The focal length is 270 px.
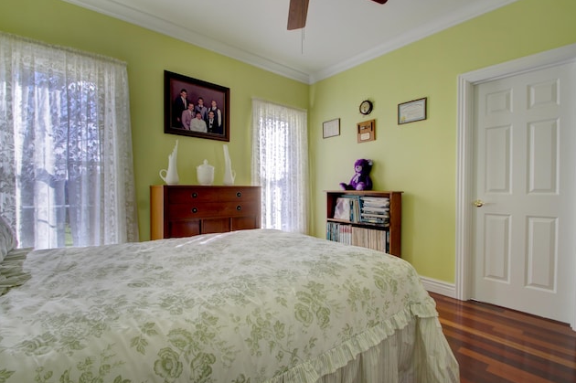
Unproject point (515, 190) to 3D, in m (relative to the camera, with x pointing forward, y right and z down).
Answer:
(2.31, 1.94, -0.01)

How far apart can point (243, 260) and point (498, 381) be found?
1.52m

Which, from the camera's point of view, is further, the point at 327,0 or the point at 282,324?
the point at 327,0

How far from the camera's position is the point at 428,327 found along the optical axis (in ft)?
3.96

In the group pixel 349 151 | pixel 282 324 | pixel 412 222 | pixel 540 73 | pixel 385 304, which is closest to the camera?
pixel 282 324

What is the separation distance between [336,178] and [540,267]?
7.15 ft

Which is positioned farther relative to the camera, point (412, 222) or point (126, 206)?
point (412, 222)

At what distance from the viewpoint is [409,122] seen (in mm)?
2909

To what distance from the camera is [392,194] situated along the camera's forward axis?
9.26 feet

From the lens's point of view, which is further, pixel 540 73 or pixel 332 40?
pixel 332 40

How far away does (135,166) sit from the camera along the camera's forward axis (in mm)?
2540

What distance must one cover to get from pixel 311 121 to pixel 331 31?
4.45 feet

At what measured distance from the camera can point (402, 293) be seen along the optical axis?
1.19 metres

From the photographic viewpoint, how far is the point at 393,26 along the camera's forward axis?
2.75 meters

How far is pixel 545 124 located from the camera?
217 cm

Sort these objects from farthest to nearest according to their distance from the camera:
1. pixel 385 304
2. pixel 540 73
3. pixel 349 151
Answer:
1. pixel 349 151
2. pixel 540 73
3. pixel 385 304

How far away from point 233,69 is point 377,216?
7.83 feet

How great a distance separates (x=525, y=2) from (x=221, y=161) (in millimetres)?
3092

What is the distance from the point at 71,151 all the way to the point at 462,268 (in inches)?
140

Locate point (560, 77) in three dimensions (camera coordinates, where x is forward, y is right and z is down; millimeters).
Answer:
(2106, 2117, -886)

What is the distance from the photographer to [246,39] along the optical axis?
301 centimetres

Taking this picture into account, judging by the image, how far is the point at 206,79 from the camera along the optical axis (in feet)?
9.88

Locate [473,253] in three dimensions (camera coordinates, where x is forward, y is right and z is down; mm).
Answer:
(2542, 1742, 586)
